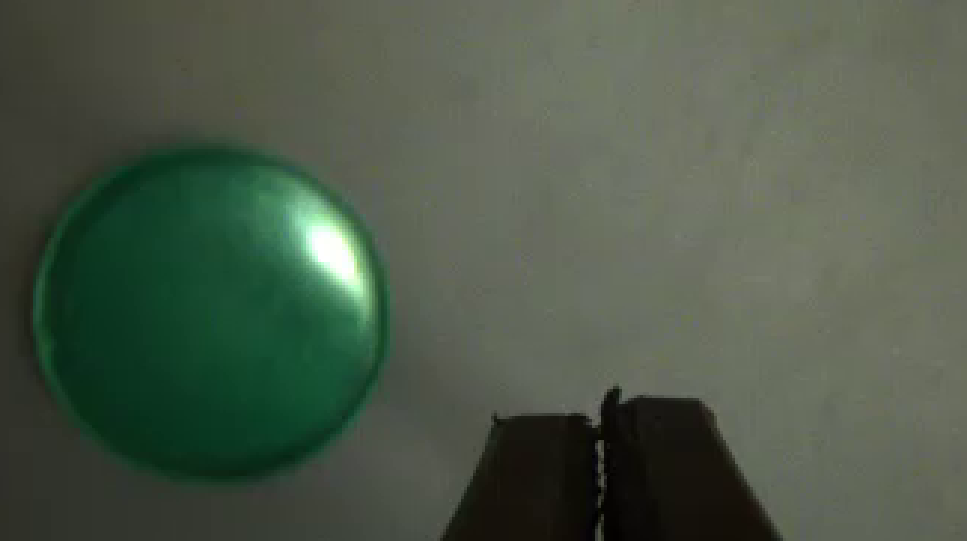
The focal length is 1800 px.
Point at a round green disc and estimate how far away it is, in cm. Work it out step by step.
Position in the image: (209, 310)
Edge pixels: (91, 433), (331, 193)
Size in pixels = √((331 - 91)² + (433 - 193)²) = 339 px
Physical size ≈ 7.5 cm
Depth = focal length · physical size / size in pixels = 1800 · 7.5 / 339 = 39.8 cm
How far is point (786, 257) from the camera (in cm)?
41.7
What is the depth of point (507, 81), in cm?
41.0
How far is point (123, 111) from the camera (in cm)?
40.0
